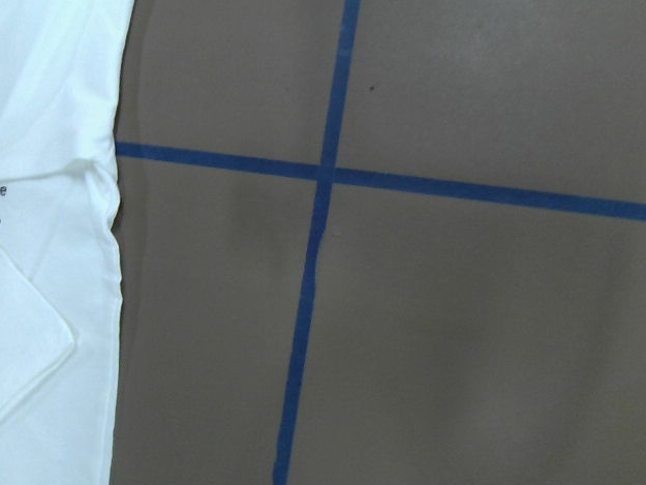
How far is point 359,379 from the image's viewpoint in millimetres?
294

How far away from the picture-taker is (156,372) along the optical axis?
31.4cm

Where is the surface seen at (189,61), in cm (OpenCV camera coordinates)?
(-8.9, -12.0, 31.7)

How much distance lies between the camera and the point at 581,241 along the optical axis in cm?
27.5

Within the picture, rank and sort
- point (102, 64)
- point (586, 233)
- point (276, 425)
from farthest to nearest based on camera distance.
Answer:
1. point (102, 64)
2. point (276, 425)
3. point (586, 233)

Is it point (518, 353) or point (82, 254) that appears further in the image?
point (82, 254)

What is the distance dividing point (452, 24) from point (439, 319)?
0.179 m

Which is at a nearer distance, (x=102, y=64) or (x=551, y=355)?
(x=551, y=355)

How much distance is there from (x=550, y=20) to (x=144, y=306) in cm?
30.9

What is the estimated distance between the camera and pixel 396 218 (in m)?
0.293

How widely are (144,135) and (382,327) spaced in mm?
201

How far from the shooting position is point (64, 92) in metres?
0.322

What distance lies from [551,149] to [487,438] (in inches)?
6.86

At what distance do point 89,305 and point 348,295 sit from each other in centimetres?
17.4

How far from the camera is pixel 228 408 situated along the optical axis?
1.004 feet

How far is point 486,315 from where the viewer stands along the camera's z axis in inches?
11.14

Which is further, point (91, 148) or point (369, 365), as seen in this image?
point (91, 148)

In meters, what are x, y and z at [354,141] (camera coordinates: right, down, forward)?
(0.019, -0.063, 0.299)

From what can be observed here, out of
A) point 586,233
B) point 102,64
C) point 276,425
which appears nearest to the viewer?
point 586,233

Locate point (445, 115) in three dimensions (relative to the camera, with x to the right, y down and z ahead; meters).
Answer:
(0.075, -0.077, 0.290)

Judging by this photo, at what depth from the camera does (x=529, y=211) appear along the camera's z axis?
280 mm

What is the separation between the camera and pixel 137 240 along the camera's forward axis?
0.319m

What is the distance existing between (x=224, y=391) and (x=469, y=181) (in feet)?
0.662
